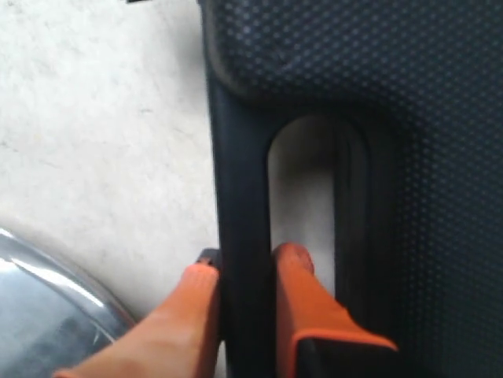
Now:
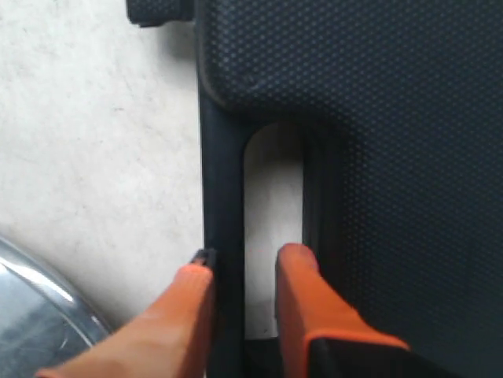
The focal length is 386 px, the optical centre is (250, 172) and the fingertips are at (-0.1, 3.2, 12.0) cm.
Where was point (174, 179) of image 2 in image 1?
[204, 186]
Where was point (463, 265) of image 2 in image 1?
out of view
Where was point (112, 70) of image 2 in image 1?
[139, 68]
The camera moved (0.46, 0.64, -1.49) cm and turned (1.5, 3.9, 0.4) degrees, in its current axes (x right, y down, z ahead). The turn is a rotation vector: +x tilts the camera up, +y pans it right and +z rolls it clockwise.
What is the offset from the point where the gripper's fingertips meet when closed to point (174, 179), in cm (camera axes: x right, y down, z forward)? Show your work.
Same point in image 1: (204, 186)
Lens distortion: small
With the camera's turn undone = (204, 186) rotated by (-1.5, -3.9, -0.4) degrees = (177, 197)
Shift in y = 197 − 179 = 18 px
Pixels from centre = 197 − 172 = 25 px
Depth = (focal length × move down − pixels from centre × move ahead) / shift = (386 × 0.64 − 25 × (-1.49)) / 18 = (247.04 − (-37.25)) / 18 = 284.29 / 18 = 15.8 cm
Right of the camera = (x − centre x) × depth / focal length = (174 − 250) × 15.8 / 386 = -3.1 cm
Down from the camera = (y − centre y) × depth / focal length = (179 − 172) × 15.8 / 386 = 0.3 cm
From the fingertips = (right, down, depth) − fingertips = (-3.1, 0.3, 15.8) − (-0.1, 3.2, 12.0) = (-3.0, -2.9, 3.8) cm
If I closed now, would that point be between the fingertips? no
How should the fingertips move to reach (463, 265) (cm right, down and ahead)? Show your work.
Same point in image 1: out of view, so can't triangulate
Depth ≈ 11.0 cm
Right of the camera = (x − centre x) × depth / focal length = (463 − 250) × 11.0 / 386 = 6.1 cm
Down from the camera = (y − centre y) × depth / focal length = (265 − 172) × 11.0 / 386 = 2.7 cm
From the fingertips = (right, down, depth) − fingertips = (6.1, 2.7, 11.0) − (-0.1, 3.2, 12.0) = (6.2, -0.5, -1.0) cm
If I closed now, would that point be between the fingertips? no
